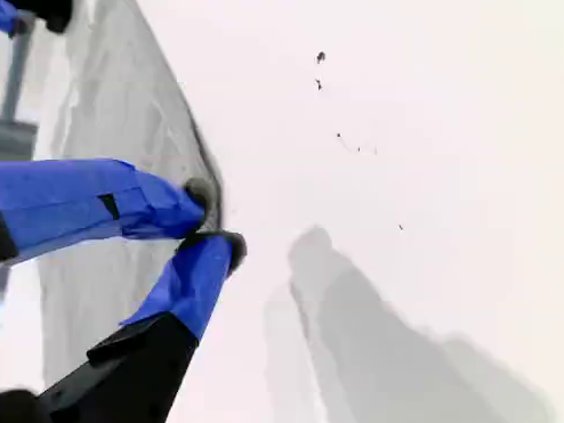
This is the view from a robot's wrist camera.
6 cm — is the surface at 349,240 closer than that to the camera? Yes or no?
no
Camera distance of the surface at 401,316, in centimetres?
12.2 cm
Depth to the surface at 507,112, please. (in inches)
4.2 in
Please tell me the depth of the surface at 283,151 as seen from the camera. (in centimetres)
16.3 cm
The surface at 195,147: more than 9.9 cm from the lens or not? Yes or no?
yes
